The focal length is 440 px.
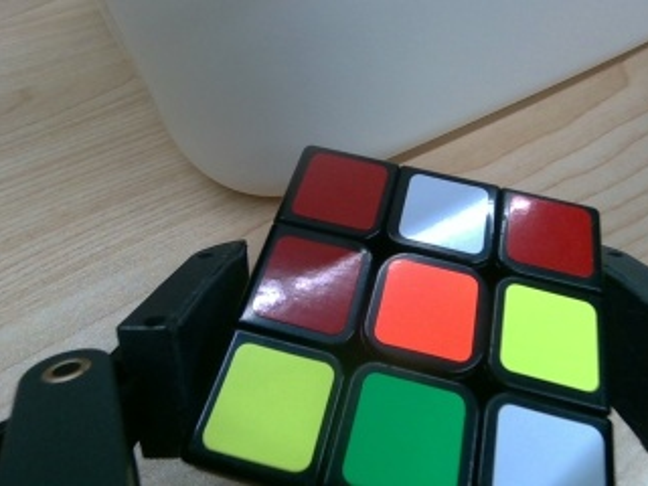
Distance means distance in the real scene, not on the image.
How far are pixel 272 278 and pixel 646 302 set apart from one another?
58 mm

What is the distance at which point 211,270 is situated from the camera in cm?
7.9

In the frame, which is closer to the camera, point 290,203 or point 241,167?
point 290,203

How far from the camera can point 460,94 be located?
12.9cm

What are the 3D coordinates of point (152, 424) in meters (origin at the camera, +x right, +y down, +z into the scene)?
(-0.026, 0.027, 0.068)

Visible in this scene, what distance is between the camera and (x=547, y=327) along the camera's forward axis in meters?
0.057

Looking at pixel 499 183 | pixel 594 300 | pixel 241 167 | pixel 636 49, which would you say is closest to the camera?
pixel 594 300

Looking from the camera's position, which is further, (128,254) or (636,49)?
(636,49)

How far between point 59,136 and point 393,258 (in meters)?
0.151

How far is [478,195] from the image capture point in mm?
69

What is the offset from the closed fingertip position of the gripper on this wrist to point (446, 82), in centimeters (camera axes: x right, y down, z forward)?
(1.5, -5.3, 0.9)

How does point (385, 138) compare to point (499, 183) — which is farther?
point (499, 183)

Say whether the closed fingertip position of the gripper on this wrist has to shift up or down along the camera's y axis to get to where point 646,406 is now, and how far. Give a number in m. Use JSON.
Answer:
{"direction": "down", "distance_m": 0.018}

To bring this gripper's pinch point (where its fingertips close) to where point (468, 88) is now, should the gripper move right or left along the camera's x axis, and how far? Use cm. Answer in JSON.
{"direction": "right", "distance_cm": 2.5}

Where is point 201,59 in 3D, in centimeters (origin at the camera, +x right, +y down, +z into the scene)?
(-2.5, -3.7, 9.1)

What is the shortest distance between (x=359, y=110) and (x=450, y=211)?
0.054 metres

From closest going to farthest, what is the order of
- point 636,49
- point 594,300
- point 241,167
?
point 594,300, point 241,167, point 636,49

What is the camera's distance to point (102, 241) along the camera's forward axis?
141 millimetres

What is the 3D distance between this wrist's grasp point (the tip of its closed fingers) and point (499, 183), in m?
0.065

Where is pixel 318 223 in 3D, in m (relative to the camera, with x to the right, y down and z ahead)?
(-0.001, -0.003, 0.065)

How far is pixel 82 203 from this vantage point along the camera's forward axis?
0.149 metres

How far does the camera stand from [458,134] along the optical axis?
0.537 feet

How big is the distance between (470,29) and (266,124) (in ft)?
0.192

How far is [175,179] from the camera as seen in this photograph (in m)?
0.153

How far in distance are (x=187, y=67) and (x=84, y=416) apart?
0.070 m

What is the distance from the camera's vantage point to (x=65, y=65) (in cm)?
18.5

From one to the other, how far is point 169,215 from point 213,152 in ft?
0.122
